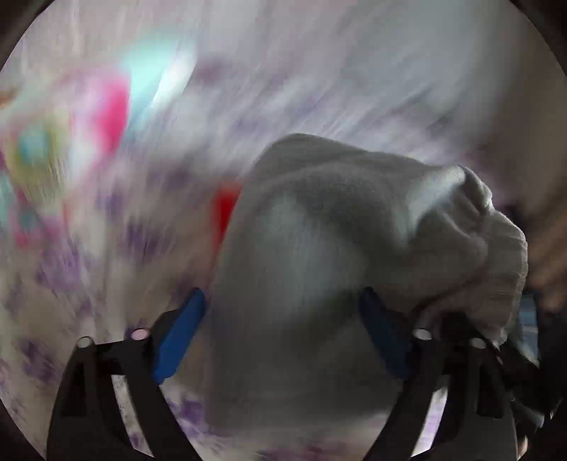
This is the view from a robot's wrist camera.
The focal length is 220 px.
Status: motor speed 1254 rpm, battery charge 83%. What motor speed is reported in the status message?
1254 rpm
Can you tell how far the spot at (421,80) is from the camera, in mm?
About 319 millimetres.
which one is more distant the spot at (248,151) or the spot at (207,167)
The spot at (248,151).
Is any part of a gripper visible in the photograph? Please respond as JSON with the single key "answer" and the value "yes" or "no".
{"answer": "yes"}
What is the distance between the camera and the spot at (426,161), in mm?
About 432 millimetres.
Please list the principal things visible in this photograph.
Gripper, grey fabric item, patterned cloth, multicoloured item
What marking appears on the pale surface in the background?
Purple blotchy print
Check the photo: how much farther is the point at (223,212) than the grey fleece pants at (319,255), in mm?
About 91 millimetres.
